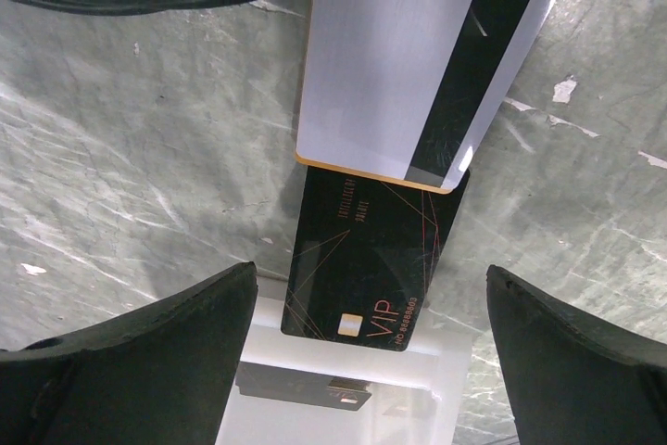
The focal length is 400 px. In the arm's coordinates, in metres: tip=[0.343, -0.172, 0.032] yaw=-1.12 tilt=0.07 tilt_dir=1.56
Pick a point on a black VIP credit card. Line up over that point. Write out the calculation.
Black VIP credit card: pixel (374, 224)
Spot straight below the gripper: (370, 266)
Error right in the picture: about 0.001 m
Error up in the picture: about 0.016 m
Picture right, in the arm's axes = (cos(yaw), sin(yaw)) = (cos(-1.12), sin(-1.12)) = (0.436, -0.900)
Picture up, in the arm's axes = (-sin(yaw), cos(yaw)) = (0.900, 0.436)
Move = error right * picture right + error up * picture up = 0.001 * (0.436, -0.900) + 0.016 * (0.900, 0.436) = (0.015, 0.006) m
Target = tip + move = (0.343, -0.172) + (0.015, 0.006) = (0.358, -0.166) m
Length of the move = sqrt(0.015^2 + 0.006^2) = 0.016 m
Lined up before moving (within 0.02 m)? 0.016 < 0.02, so yes
